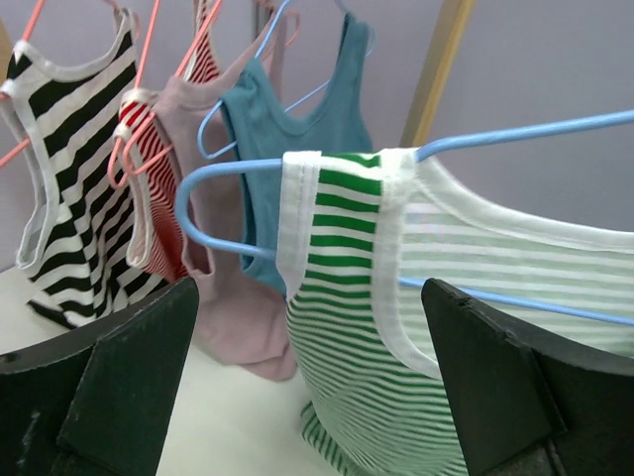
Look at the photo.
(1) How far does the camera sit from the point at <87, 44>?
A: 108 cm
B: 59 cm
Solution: B: 59 cm
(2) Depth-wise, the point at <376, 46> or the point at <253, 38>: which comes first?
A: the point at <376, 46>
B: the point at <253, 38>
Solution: A: the point at <376, 46>
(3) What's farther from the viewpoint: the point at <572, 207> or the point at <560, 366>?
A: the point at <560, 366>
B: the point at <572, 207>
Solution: B: the point at <572, 207>
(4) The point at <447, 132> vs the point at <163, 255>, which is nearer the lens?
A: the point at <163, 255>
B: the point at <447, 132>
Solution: A: the point at <163, 255>
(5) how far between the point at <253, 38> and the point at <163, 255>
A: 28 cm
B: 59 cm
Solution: B: 59 cm
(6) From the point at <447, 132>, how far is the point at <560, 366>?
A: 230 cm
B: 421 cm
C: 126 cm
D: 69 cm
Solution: D: 69 cm
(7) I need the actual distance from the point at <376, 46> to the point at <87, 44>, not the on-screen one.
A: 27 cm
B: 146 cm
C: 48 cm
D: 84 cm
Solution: C: 48 cm
